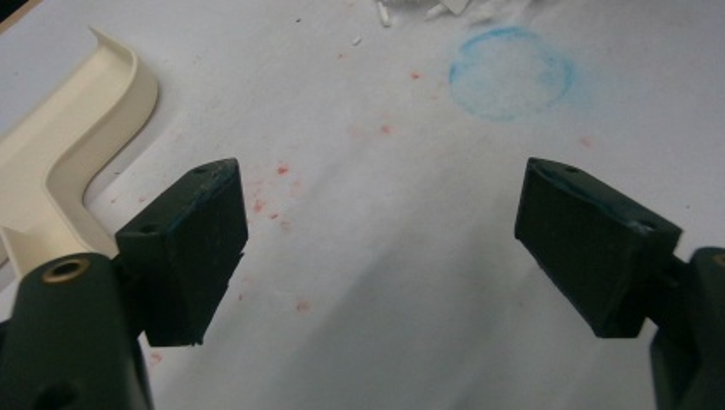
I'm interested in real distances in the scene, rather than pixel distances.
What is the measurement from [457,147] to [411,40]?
6.5 centimetres

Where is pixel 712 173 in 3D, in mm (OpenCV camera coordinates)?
(104, -10, 110)

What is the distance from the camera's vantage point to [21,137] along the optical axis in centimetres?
22.1

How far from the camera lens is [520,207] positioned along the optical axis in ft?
0.31

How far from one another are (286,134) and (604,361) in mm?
139

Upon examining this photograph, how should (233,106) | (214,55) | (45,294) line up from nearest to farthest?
1. (45,294)
2. (233,106)
3. (214,55)

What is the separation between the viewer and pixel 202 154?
6.82 inches

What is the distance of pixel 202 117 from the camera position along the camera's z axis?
0.610ft

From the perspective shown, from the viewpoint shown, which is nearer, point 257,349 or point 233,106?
point 257,349

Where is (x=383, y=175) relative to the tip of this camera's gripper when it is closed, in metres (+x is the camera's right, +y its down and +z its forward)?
(0.003, -0.007, 0.033)

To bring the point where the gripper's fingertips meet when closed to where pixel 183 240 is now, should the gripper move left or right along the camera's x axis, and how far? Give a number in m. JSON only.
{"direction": "left", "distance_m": 0.040}

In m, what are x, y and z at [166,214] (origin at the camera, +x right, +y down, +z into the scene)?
(-0.040, 0.002, 0.075)

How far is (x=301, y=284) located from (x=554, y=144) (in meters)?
0.10

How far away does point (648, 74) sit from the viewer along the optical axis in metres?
0.13

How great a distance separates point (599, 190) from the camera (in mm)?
77

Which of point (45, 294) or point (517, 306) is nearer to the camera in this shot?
point (45, 294)

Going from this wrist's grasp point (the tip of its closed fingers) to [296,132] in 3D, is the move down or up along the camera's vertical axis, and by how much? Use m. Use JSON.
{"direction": "up", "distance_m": 0.027}

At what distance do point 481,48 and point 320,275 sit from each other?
0.12 metres

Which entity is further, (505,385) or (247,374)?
(247,374)

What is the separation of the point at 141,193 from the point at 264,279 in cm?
8.4

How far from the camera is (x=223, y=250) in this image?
0.297 feet

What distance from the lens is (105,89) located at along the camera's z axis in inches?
8.59

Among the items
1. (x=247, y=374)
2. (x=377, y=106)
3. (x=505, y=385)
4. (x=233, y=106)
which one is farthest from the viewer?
(x=233, y=106)

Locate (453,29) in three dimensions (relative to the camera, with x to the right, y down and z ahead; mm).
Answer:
(41, -79, 165)

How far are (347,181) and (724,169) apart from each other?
0.387 feet

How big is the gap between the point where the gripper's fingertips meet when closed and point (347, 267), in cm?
3.4

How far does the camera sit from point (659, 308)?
0.219ft
